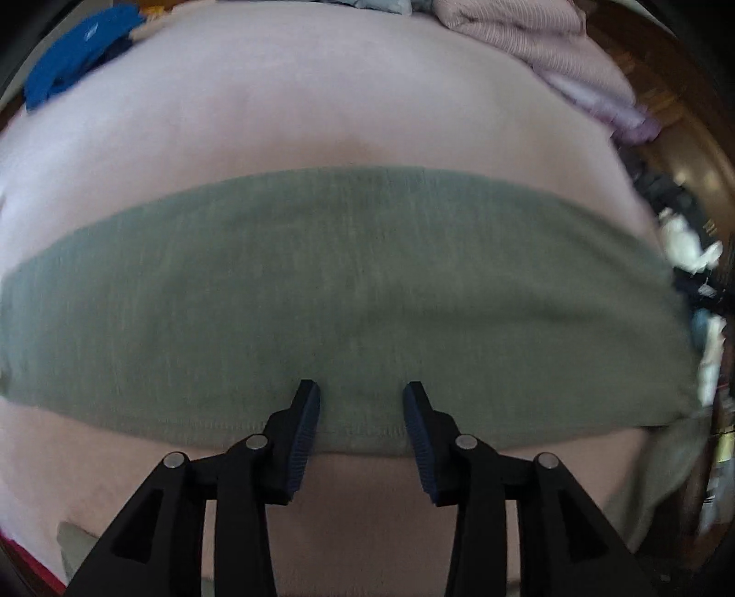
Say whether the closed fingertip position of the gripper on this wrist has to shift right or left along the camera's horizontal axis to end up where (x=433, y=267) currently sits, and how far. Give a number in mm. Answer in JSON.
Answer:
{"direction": "right", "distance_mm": 35}

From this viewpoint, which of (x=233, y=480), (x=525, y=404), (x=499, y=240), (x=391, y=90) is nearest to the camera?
(x=233, y=480)

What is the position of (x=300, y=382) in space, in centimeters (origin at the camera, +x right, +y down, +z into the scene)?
(-2.6, 2.8, 11.4)

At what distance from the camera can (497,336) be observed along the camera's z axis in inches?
4.95

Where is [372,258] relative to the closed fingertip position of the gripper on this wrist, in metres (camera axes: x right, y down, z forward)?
(0.005, -0.061, 0.001)

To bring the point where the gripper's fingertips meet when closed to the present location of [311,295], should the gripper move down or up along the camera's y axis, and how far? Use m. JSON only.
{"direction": "up", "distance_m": 0.043}

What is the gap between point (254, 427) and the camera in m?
0.107

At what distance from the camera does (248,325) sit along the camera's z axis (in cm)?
11.9

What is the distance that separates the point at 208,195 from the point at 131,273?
0.064 metres

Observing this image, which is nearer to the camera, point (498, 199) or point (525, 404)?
point (525, 404)

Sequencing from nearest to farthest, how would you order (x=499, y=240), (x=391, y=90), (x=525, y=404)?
(x=525, y=404) < (x=499, y=240) < (x=391, y=90)

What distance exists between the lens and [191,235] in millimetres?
129

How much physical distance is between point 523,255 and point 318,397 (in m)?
0.132

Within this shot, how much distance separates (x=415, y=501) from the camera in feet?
0.339

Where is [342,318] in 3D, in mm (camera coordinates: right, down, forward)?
(-9, 1, 122)

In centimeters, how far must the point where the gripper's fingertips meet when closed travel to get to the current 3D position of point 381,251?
6.6

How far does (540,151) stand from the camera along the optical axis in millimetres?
189

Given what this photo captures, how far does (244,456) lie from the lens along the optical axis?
0.067 meters

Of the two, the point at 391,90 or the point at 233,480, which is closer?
the point at 233,480

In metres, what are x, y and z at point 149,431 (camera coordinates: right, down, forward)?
(-0.105, 0.058, 0.101)

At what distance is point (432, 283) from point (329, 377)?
64mm

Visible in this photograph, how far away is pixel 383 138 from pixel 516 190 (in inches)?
3.72

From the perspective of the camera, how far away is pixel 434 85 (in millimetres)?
191

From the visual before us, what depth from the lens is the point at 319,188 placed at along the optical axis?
139mm

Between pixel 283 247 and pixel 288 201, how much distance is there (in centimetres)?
2.8

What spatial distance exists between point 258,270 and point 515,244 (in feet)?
0.459

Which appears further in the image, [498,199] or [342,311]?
[498,199]
